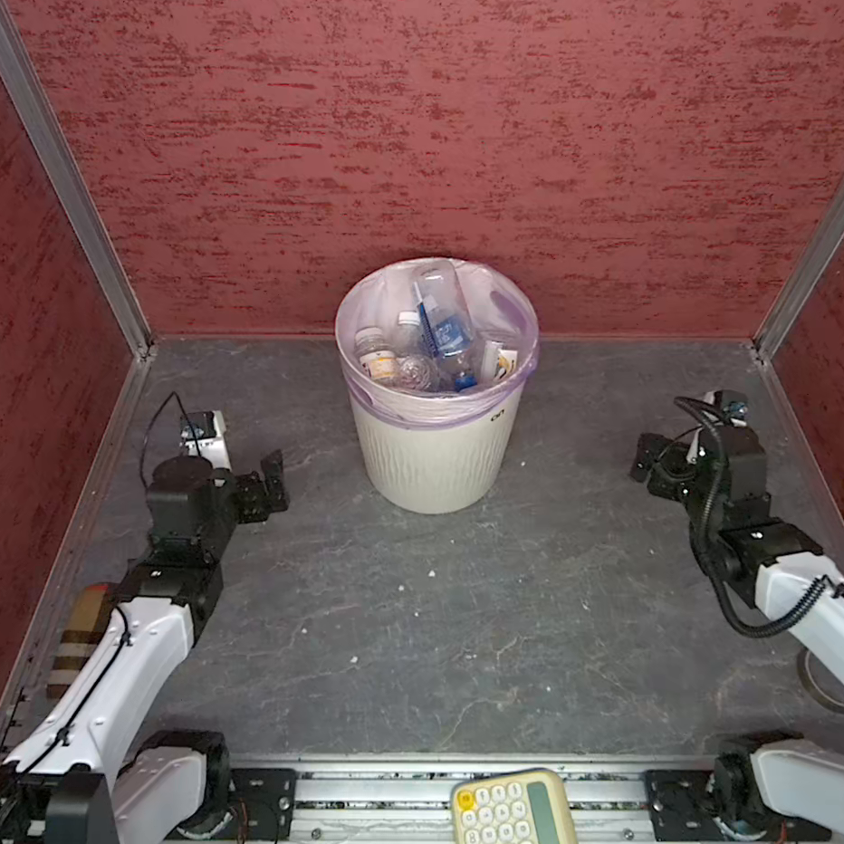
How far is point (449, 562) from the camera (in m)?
0.958
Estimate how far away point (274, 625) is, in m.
0.900
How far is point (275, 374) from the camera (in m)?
1.193
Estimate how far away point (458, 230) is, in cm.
107.9
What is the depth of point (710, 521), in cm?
65.6
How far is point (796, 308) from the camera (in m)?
1.177
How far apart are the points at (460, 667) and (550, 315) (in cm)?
65.1
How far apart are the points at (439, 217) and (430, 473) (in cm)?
42.4
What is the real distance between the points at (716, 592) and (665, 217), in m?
0.662
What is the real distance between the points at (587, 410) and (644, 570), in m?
0.297
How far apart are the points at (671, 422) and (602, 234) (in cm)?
33.9
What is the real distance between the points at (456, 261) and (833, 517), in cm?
74.2
